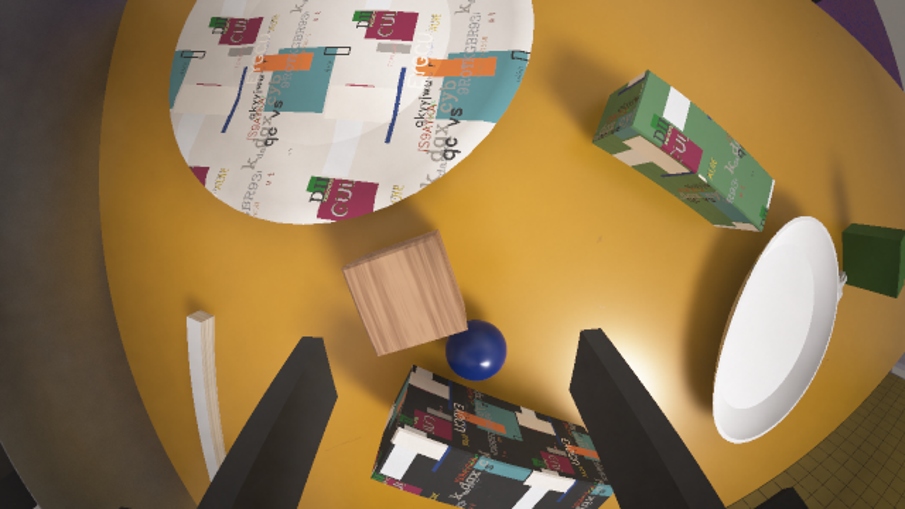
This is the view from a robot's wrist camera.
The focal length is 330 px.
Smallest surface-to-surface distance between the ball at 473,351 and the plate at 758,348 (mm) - 123 millimetres
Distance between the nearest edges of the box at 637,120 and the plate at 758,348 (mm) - 25 millimetres
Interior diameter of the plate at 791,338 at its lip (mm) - 158 millimetres
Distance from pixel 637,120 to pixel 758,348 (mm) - 188 millimetres
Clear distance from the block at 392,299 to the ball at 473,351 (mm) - 5 millimetres
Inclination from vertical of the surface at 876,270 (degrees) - 0°
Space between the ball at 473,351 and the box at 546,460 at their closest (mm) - 12 millimetres
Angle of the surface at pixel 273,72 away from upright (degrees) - 90°
